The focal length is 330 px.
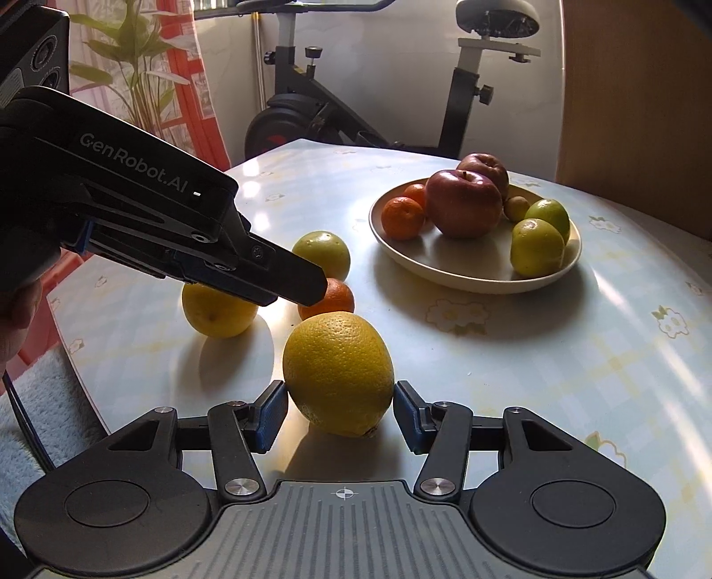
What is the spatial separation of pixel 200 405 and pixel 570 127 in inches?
21.40

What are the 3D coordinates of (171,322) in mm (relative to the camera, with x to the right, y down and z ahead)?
(-144, 14, 255)

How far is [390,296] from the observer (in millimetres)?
244

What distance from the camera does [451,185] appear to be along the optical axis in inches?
9.62

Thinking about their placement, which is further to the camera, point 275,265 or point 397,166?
point 397,166

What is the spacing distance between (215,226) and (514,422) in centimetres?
10.1

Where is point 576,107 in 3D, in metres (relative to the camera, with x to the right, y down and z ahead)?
(0.328, -0.278, 0.312)

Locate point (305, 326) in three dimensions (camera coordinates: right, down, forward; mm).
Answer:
(-15, 8, 133)

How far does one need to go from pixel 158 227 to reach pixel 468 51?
32.90 inches

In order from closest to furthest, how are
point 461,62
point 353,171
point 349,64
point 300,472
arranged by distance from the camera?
point 300,472 → point 353,171 → point 461,62 → point 349,64

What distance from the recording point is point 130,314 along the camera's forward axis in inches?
10.72

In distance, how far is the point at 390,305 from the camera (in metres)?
0.237

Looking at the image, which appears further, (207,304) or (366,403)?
(207,304)

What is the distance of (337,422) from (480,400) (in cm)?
9.2

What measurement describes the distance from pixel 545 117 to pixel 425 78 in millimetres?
427

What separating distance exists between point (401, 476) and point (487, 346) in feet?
0.325

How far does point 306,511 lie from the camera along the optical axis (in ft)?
0.166

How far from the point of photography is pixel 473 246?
27.4 cm

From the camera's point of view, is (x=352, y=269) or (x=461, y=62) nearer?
(x=352, y=269)

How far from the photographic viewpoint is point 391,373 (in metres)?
0.125

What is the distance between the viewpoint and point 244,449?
0.070m

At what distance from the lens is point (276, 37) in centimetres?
103.7

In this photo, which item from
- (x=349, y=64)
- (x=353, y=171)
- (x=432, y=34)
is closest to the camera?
(x=353, y=171)
